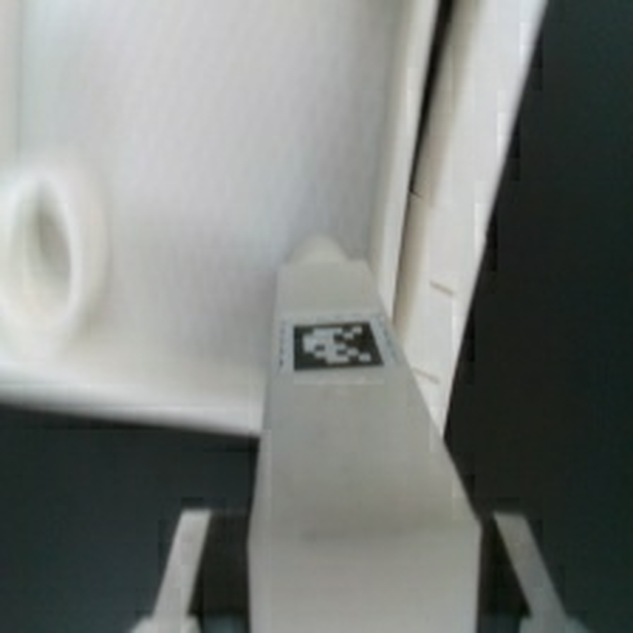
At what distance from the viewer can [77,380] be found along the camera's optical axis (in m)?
0.18

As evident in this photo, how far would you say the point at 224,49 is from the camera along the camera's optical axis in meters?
0.17

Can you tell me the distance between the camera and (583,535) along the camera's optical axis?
0.22m

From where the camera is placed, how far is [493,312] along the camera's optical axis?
7.74 inches

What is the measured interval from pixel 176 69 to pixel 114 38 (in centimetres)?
2.3

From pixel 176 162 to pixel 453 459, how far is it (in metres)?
0.14

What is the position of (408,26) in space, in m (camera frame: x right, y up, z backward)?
(0.034, 0.062, -0.172)

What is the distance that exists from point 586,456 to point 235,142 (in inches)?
7.02

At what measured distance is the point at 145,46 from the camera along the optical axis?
16.7 centimetres

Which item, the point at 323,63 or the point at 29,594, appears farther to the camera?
the point at 29,594

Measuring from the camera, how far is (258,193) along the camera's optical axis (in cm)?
17.8

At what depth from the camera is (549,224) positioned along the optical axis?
194mm

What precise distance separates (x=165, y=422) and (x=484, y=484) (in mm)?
145

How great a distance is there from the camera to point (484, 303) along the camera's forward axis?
196mm

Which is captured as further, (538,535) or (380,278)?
(538,535)

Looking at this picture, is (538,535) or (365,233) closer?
(365,233)

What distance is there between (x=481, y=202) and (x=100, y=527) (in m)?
0.18

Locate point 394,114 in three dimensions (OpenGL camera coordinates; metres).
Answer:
(0.029, 0.043, -0.174)

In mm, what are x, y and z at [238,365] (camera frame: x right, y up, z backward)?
(-34, -13, -187)

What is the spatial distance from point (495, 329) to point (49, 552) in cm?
20.4

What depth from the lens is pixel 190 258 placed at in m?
0.18
